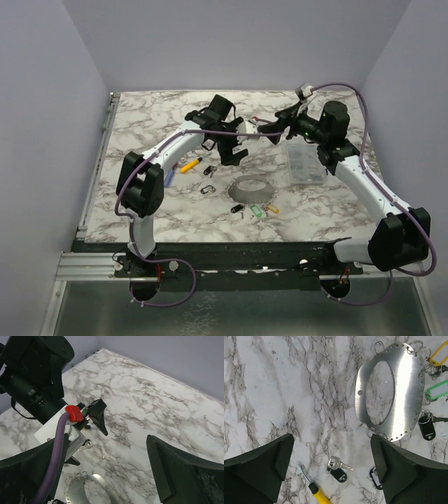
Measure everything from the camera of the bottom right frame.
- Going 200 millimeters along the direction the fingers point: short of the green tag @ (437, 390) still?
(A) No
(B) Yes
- A
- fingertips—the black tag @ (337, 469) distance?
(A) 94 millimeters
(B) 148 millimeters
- B
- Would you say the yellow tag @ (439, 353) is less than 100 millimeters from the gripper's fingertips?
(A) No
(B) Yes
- A
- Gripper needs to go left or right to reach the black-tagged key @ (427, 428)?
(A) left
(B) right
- B
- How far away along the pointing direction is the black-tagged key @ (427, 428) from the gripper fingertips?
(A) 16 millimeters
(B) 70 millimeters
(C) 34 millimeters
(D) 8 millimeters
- B
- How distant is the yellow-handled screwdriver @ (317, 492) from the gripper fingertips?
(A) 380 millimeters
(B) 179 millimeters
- B
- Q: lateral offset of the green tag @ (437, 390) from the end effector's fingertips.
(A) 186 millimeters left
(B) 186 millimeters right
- B
